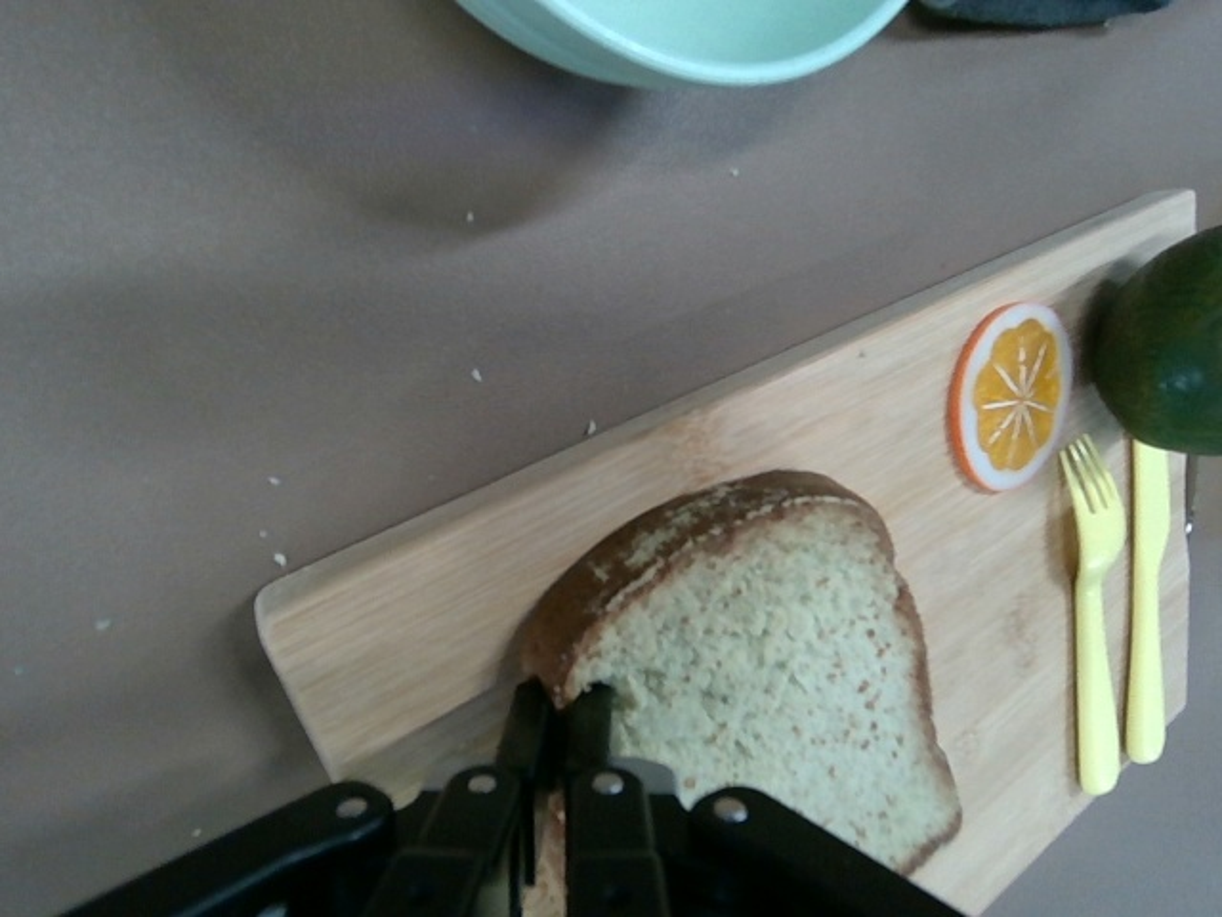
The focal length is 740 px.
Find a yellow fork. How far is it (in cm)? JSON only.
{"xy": [1093, 612], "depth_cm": 27.1}
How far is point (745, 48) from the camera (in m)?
0.127
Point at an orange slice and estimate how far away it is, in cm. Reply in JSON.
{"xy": [1012, 394], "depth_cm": 22.3}
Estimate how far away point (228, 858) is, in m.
0.099
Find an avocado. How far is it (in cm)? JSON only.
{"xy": [1169, 344], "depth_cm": 20.8}
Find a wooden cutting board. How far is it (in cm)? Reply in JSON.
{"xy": [802, 440], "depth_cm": 19.1}
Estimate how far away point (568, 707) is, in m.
0.146
